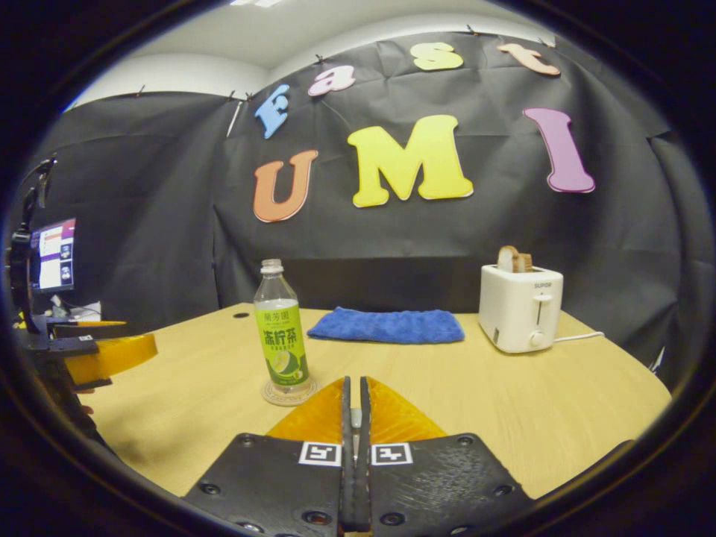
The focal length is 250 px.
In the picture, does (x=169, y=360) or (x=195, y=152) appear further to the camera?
(x=195, y=152)

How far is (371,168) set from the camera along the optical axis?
695mm

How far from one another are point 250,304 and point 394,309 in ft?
1.857

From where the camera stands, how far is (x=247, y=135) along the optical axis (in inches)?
37.90

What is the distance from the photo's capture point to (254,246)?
2.929 feet

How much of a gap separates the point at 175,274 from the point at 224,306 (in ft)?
0.976

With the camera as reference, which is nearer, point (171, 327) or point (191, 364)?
point (191, 364)

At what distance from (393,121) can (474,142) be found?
0.932ft

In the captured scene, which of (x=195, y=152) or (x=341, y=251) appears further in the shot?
(x=195, y=152)

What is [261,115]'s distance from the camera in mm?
928

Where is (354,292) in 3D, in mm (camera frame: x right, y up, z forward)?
(-10, -85, 733)

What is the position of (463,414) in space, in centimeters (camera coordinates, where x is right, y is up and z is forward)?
(13.3, -20.6, 22.2)

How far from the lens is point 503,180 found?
1.655ft

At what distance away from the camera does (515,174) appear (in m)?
0.480

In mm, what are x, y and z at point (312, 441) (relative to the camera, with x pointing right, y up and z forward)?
(-19, -79, 71)

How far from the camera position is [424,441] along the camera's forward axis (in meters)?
0.065

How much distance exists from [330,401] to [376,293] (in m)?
0.602

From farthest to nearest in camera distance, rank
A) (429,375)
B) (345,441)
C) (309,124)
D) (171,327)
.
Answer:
(309,124) → (171,327) → (429,375) → (345,441)

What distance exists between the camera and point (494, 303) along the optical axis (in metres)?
0.428

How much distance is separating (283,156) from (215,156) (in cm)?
49.8

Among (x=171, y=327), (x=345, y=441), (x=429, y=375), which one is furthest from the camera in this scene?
(x=171, y=327)

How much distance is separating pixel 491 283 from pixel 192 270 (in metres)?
1.152

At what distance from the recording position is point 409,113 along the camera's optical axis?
2.014 ft
